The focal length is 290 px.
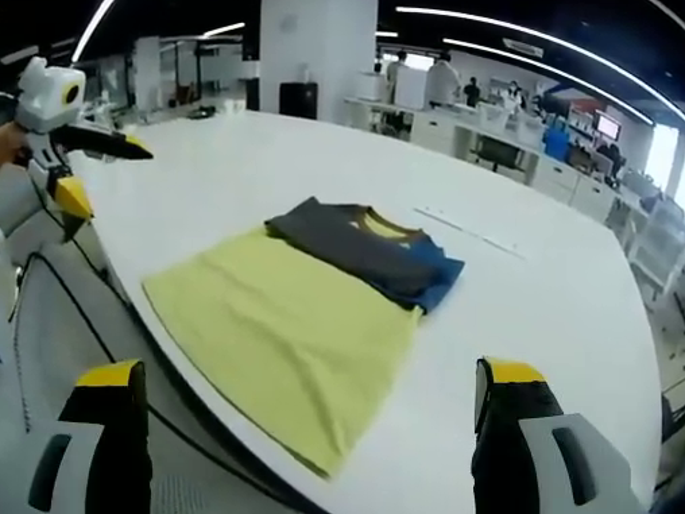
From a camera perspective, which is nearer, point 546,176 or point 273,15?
point 546,176

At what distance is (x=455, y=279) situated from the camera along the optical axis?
426mm

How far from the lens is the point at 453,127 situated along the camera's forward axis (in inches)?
83.90

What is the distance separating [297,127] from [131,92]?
5432mm

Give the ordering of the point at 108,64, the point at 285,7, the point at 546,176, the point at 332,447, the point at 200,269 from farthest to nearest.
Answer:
1. the point at 108,64
2. the point at 285,7
3. the point at 546,176
4. the point at 200,269
5. the point at 332,447

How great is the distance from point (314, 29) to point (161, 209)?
2.812 meters

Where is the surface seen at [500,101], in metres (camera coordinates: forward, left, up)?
(4.510, -3.321, 3.026)

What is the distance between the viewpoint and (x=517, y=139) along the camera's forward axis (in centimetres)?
194.8

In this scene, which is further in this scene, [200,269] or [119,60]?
[119,60]

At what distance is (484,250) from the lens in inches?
21.09

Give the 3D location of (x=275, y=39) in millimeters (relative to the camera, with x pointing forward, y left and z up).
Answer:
(2507, 696, 2482)

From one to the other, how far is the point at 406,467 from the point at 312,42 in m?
3.232

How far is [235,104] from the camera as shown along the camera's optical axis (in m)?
1.475

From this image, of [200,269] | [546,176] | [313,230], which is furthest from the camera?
[546,176]

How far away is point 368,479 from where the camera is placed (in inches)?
8.04

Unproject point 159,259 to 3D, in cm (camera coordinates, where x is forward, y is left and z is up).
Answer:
(40.9, 30.5, -0.9)

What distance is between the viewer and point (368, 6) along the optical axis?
241.2 centimetres

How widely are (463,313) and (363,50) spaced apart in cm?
340.9

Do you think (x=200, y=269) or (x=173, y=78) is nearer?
(x=200, y=269)

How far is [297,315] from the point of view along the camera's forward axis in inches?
14.13

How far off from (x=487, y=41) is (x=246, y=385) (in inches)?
279.52

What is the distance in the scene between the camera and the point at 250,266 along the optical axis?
0.422 m

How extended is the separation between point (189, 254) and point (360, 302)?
29.1 cm
